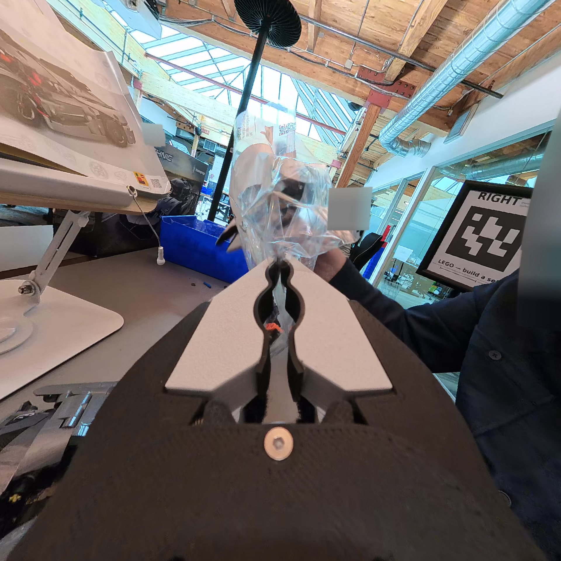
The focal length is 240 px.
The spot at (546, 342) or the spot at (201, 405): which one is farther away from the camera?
The spot at (546, 342)

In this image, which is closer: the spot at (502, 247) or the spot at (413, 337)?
The spot at (413, 337)

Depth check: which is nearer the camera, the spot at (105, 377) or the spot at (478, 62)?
The spot at (105, 377)

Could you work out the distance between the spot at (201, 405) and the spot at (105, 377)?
Around 24.8 cm

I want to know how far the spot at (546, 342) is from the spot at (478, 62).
Around 289.8 cm

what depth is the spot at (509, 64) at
Around 277.0 cm

